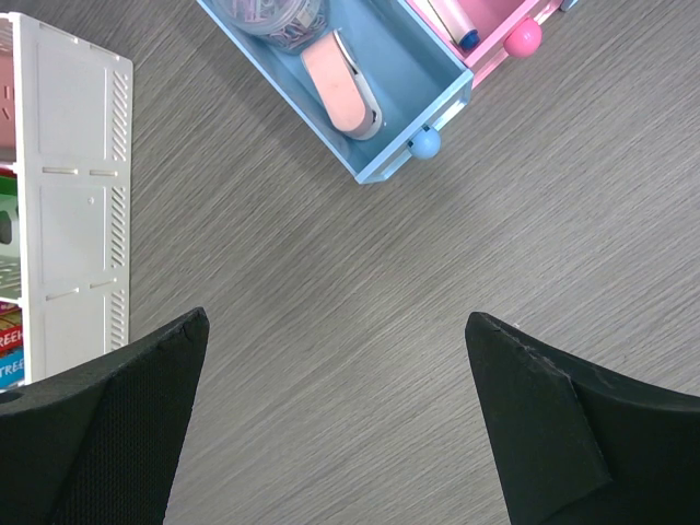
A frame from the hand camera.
jaw tips to the blue cap @ 467,38 forward along the gripper's axis (inches)	7.2
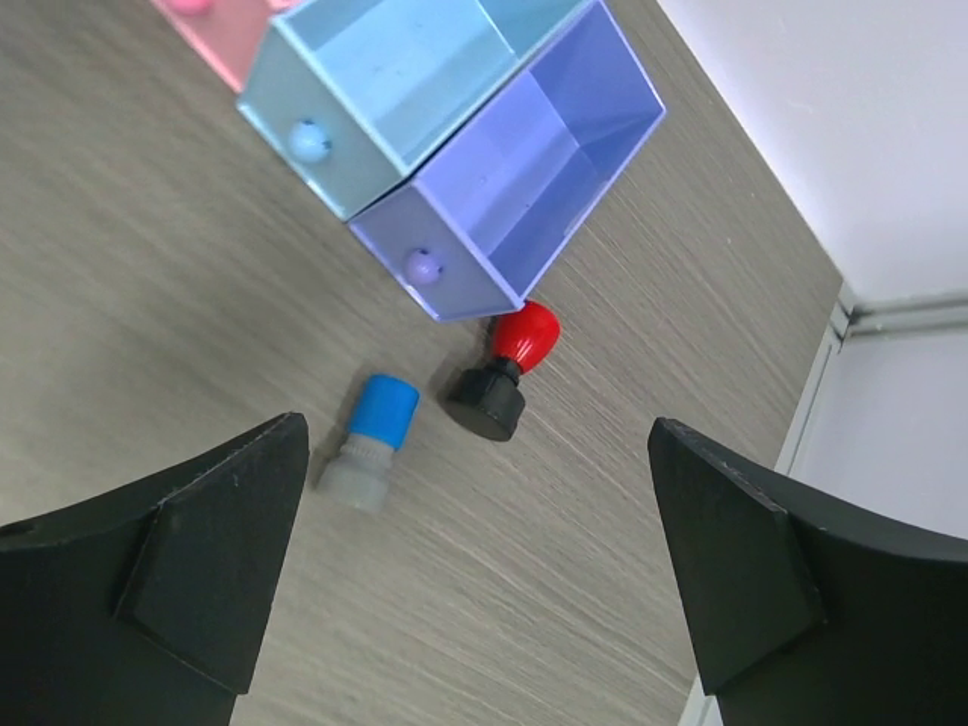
jaw tips to the violet-blue bin @ 593,105 forward along the gripper's axis (inches)	10.7
